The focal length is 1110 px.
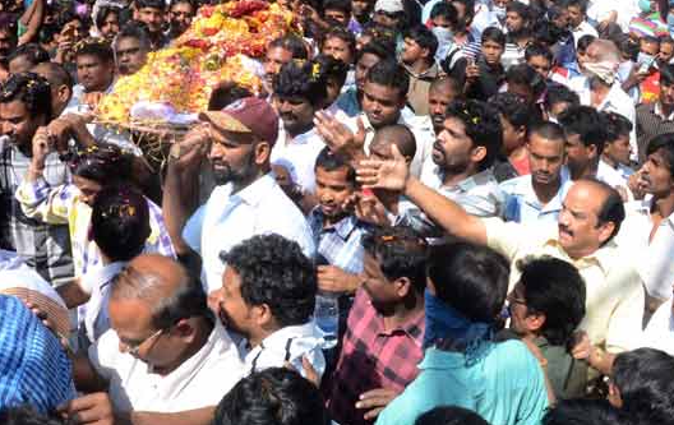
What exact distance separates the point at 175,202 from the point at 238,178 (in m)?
0.35

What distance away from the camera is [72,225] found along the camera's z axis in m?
4.52

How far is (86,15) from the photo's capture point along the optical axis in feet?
35.7

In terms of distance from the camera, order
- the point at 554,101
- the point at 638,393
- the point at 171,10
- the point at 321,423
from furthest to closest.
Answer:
the point at 171,10
the point at 554,101
the point at 638,393
the point at 321,423

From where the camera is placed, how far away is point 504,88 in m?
7.31

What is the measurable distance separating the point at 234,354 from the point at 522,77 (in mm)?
4111

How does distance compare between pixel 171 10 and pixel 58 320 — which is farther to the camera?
pixel 171 10

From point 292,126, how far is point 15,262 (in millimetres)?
2094

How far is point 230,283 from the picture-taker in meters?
3.29

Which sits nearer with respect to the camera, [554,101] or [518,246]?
[518,246]

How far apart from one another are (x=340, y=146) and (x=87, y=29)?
6282 millimetres

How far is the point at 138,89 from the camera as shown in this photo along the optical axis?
5.82m

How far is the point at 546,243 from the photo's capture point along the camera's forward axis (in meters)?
4.29

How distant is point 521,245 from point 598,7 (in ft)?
35.1

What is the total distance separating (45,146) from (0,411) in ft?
8.60

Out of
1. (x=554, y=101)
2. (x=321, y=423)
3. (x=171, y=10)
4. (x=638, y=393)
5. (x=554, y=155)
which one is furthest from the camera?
(x=171, y=10)

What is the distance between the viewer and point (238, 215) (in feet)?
13.9

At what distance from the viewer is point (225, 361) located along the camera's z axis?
321 centimetres

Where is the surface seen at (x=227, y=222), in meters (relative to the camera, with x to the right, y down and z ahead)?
(-0.42, 0.04, 4.26)

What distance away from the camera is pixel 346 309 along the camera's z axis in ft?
14.3

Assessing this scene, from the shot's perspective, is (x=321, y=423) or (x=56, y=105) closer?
(x=321, y=423)

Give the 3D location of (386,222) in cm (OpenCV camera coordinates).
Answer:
(18, 4, 415)

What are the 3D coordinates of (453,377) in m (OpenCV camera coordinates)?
(0.35, 0.49, 3.27)
